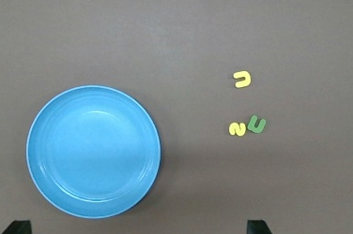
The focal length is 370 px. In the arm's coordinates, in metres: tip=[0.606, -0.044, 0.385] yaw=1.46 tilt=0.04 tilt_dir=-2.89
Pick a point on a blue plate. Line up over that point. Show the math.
Blue plate: at (95, 153)
Going straight down, the gripper lands at: (161, 119)
Offset right in the picture ≈ -0.101 m
Offset up in the picture ≈ -0.049 m
Picture right, in the arm's axes = (cos(yaw), sin(yaw)) = (cos(1.46), sin(1.46)) = (0.111, 0.994)
Picture up, in the arm's axes = (-sin(yaw), cos(yaw)) = (-0.994, 0.111)
Move = offset right × picture right + offset up × picture up = -0.101 × (0.111, 0.994) + (-0.049) × (-0.994, 0.111) = (0.037, -0.106) m
Goal = tip + move = (0.606, -0.044) + (0.037, -0.106) = (0.643, -0.150) m
Length of the move = √(0.037² + (-0.106)²) = 0.112 m
Lined up before moving (within 0.02 m)? 0.112 ≥ 0.02, so no
